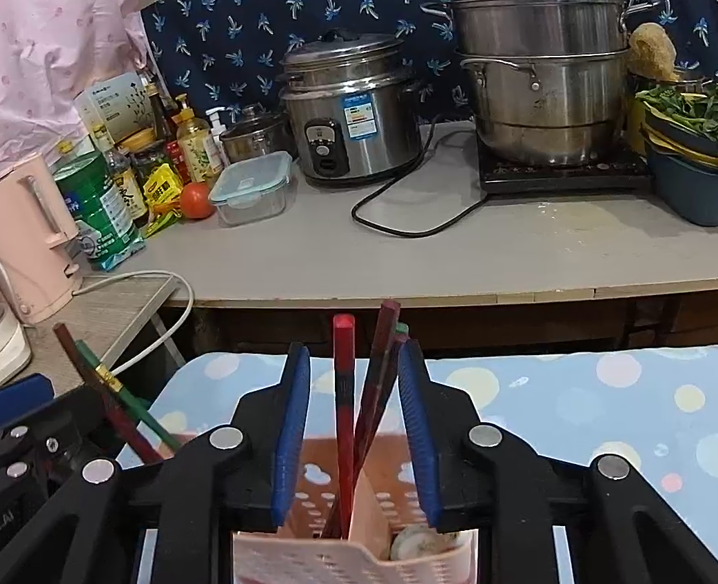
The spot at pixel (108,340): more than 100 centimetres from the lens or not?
No.
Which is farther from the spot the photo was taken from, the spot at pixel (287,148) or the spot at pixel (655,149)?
The spot at pixel (287,148).
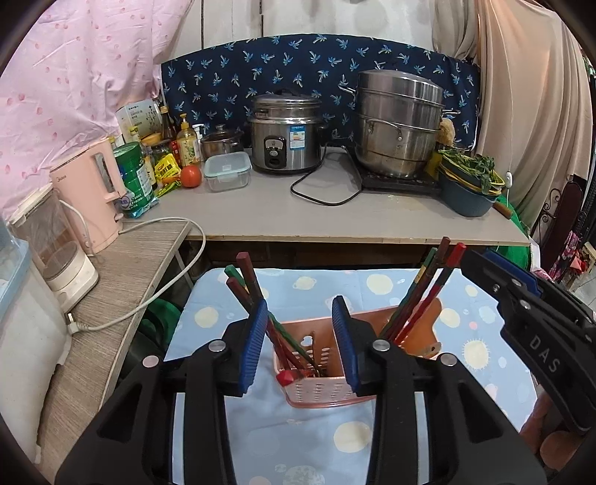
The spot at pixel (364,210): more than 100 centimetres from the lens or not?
No.
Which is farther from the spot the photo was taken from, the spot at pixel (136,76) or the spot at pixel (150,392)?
The spot at pixel (136,76).
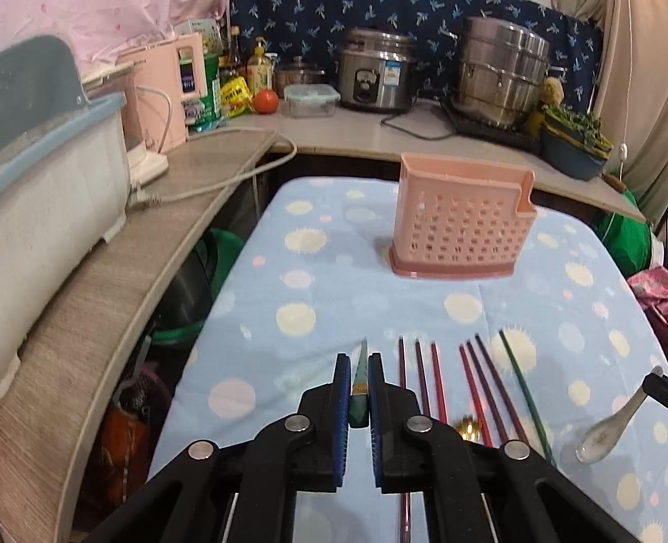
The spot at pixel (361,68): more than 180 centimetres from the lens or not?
No.
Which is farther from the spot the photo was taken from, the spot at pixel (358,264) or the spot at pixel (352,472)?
The spot at pixel (358,264).
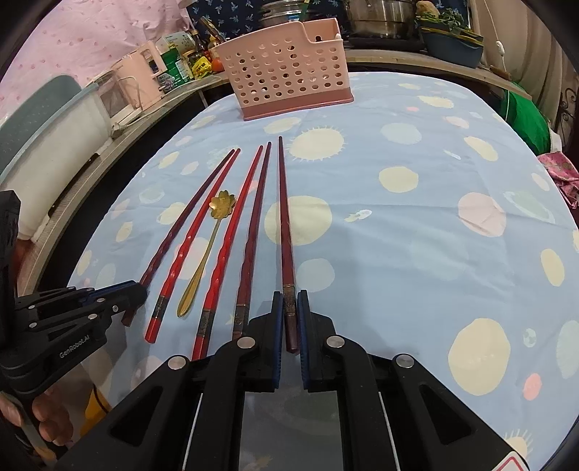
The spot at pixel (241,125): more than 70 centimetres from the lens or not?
No.
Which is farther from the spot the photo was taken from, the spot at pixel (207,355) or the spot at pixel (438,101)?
The spot at pixel (438,101).
